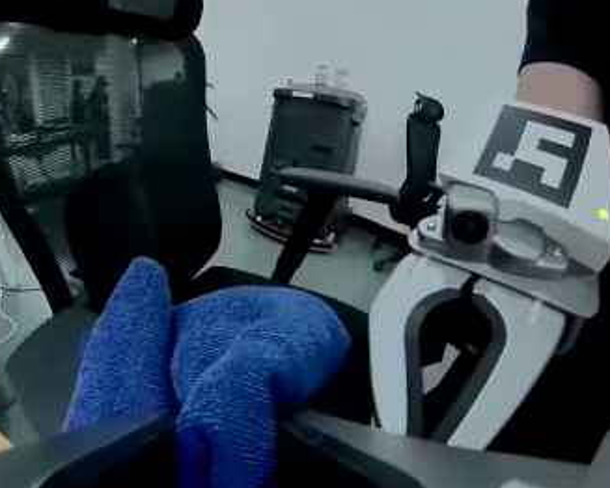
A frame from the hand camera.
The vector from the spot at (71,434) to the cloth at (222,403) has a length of 4.3 cm.
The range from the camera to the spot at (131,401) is 7.6 cm.
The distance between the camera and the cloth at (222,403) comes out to 6.8 cm.
